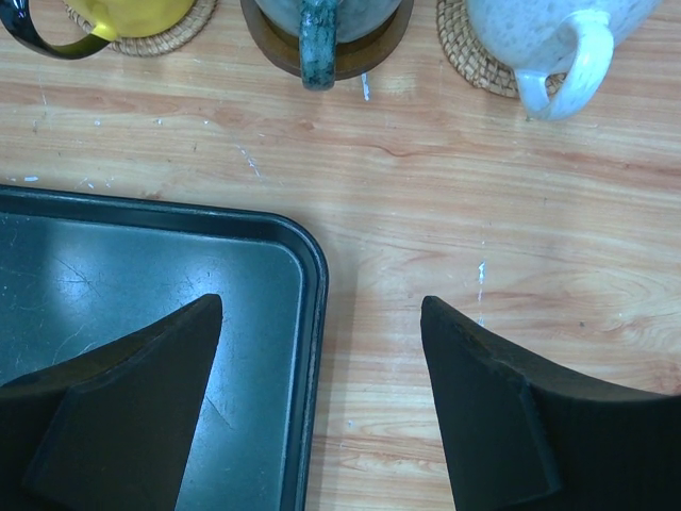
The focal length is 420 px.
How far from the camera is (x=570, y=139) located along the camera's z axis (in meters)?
0.264

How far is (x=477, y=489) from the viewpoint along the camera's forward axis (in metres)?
0.091

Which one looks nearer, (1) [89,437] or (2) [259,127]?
(1) [89,437]

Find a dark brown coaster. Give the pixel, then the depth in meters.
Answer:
[372,53], 0.255 meters

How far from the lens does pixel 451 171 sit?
0.859ft

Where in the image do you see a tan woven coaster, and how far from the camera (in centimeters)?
(176, 37), 25.6 centimeters

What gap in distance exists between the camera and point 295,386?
0.252 meters

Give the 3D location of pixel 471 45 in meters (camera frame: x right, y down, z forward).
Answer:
(0.085, -0.131, 0.259)

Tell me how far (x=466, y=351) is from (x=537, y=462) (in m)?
0.035

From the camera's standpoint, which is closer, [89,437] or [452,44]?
[89,437]

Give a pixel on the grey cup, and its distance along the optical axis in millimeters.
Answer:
[319,43], 181 millimeters

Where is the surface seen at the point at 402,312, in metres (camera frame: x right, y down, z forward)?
(0.041, 0.037, 0.257)

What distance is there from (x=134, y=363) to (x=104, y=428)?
0.014m

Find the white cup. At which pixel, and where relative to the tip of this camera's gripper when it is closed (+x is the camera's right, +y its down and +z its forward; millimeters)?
(543, 32), offset (107, -128, 52)

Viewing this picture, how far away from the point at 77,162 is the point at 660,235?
14.72 inches

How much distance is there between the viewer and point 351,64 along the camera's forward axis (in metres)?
0.254

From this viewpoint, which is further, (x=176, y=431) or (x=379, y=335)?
(x=379, y=335)

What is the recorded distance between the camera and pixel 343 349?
256mm

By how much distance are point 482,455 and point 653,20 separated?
0.317 meters

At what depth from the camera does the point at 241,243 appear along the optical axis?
10.10 inches

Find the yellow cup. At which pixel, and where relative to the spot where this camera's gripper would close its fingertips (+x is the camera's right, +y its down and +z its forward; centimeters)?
(117,16), offset (-11.5, -15.0, 7.6)

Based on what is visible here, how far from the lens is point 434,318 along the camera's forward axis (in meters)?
0.129
